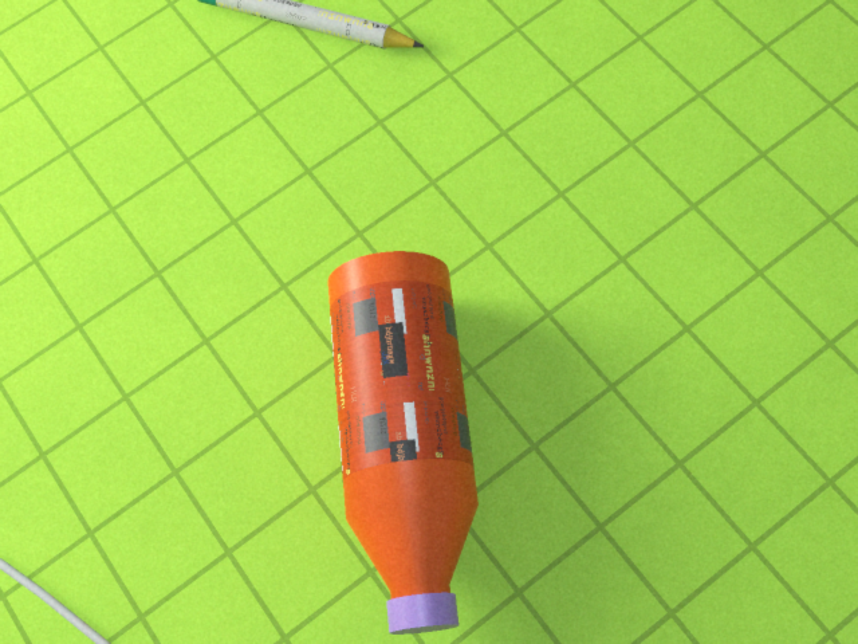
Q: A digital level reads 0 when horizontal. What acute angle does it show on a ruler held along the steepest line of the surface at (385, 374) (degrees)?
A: ~7 degrees.
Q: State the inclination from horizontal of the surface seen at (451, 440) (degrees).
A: ~47 degrees.
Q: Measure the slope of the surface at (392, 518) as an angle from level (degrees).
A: ~31 degrees.
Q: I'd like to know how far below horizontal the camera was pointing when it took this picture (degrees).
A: ~68 degrees.
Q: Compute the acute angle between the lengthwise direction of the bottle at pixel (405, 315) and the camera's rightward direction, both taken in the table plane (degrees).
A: ~84 degrees.
